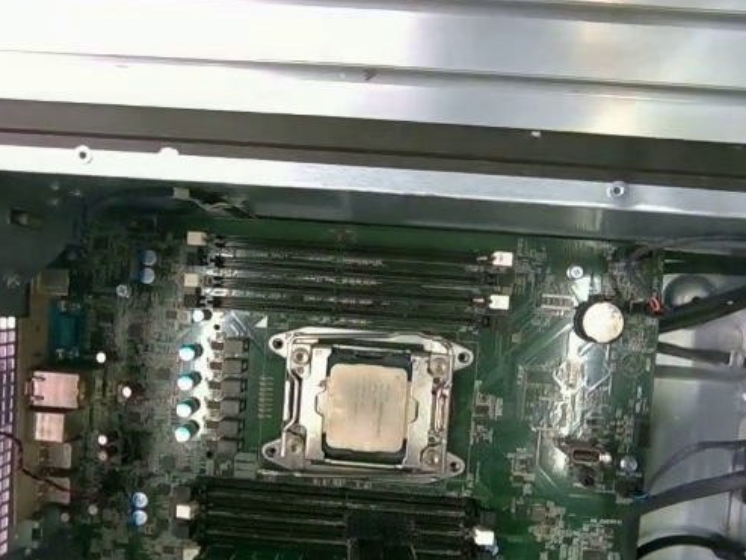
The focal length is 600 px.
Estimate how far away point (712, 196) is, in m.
0.153
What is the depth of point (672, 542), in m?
0.311
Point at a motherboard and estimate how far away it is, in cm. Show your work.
Position in the image: (271, 394)
Edges: (35, 439), (645, 435)
Apparent span = sqrt((645 - 35)**2 + (439 - 435)**2) = 610 px
True span ~ 30.4 cm
Distance = focal length * true span / apparent span = 600 * 30.4 / 610 = 29.9 cm
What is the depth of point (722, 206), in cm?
15.3
